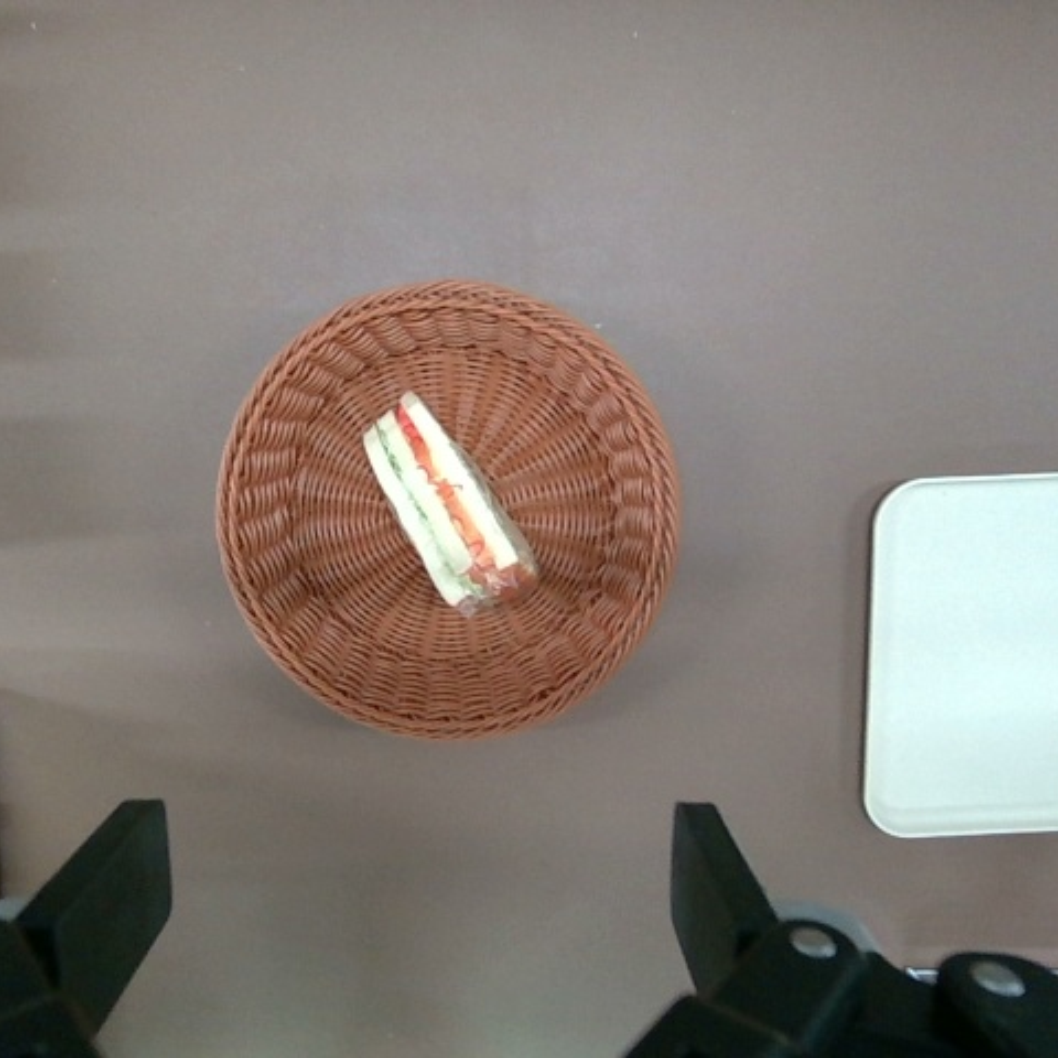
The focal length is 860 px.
Left or right: which way does the cream tray at (1037, 649) travel to reach the round reddish-brown basket at (298, 583) in this shot?
Answer: Left
Compared with the cream tray at (1037, 649), which side is the sandwich at (446, 503) on in the image, left or right?
Answer: Left
Check this for me: is the round reddish-brown basket at (298, 583) narrower than 0.48 m? Reply YES or NO.
Answer: YES
